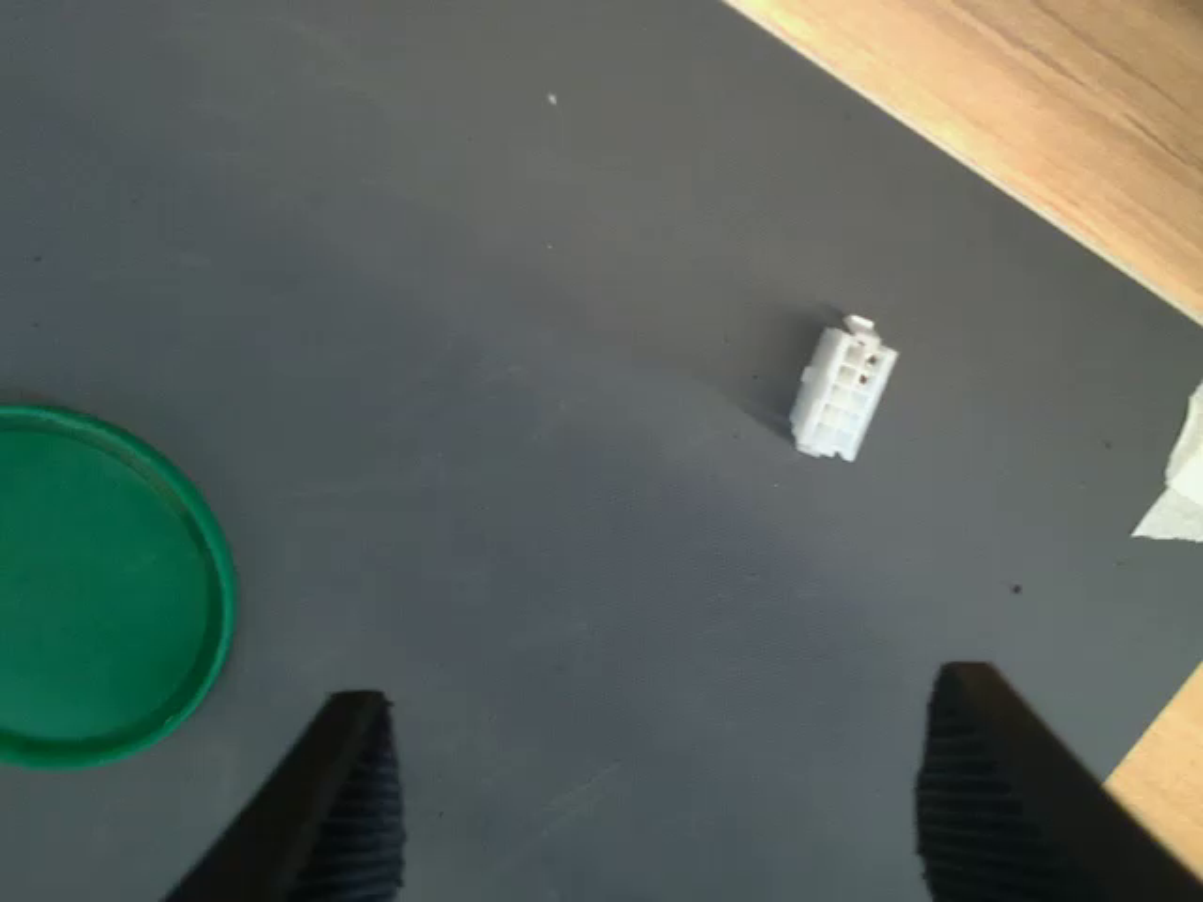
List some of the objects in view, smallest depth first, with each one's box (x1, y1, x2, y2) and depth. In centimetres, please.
1. white plastic connector: [789, 316, 897, 460]; 23.5 cm
2. green round plate: [0, 406, 235, 767]; 26.6 cm

